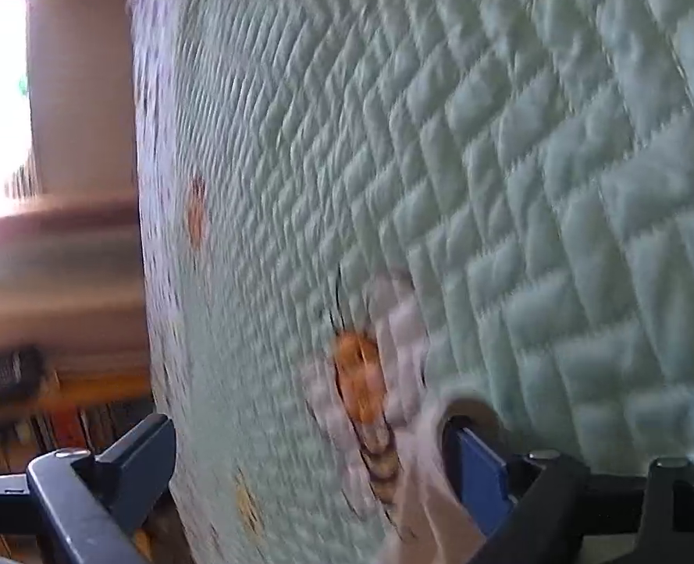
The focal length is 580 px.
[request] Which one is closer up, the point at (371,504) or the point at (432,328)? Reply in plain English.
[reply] Checking the point at (371,504) against the point at (432,328), the one with less depth is the point at (432,328).
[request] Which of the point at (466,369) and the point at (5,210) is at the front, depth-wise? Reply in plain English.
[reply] Looking at the point at (466,369) and the point at (5,210), the camera sits closer to the point at (466,369).
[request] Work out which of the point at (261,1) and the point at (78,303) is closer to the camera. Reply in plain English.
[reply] Of the point at (261,1) and the point at (78,303), the one in front from the camera's view is the point at (261,1).
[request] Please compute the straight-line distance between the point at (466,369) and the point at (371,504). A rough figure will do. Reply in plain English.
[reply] Measured in 3D, the distance from the point at (466,369) to the point at (371,504) is 5 inches.
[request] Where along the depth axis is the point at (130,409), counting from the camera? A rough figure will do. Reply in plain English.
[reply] The range from the camera to the point at (130,409) is 95 inches.
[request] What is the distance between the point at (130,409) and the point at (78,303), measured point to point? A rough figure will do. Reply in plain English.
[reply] The Euclidean distance from the point at (130,409) to the point at (78,303) measures 21 inches.
